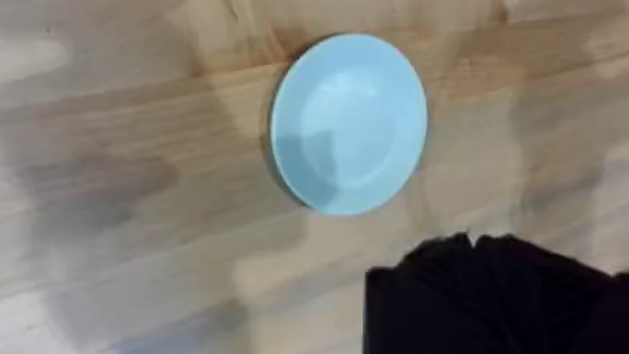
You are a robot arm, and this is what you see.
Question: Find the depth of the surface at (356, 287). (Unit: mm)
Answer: About 376mm.

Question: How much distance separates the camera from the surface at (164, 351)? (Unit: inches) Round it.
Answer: Around 13in.

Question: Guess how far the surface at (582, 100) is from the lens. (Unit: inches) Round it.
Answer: About 17in from the camera.

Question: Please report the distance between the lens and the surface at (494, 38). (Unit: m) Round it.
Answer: About 0.39m from the camera.

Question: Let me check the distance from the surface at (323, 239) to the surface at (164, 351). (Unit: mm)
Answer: Best guess: 121mm.

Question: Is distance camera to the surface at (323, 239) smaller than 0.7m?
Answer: Yes

